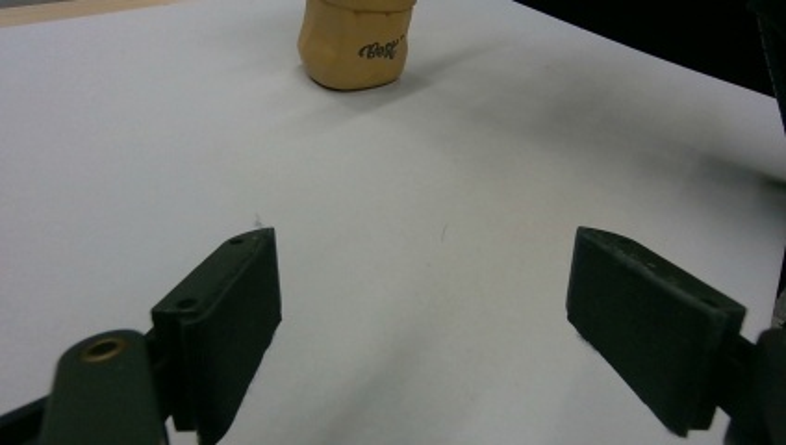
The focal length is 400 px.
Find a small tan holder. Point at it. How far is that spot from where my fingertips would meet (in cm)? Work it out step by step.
Where the fingertips would meet: at (427, 249), depth ≈ 11.4 cm
Small tan holder: at (353, 49), depth ≈ 28.4 cm
Ahead = object depth - fingertip depth = 28.4 - 11.4 = 17.0 cm
Right of the fingertips ≈ -3.8 cm
Down from the fingertips ≈ -13.0 cm
Total distance = sqrt(ahead^2 + right^2 + down^2) = sqrt(17.0^2 + (-3.8)^2 + (-13.0)^2) = 21.7 cm
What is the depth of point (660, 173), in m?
0.297
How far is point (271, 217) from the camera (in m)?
0.207
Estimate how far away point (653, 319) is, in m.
0.076
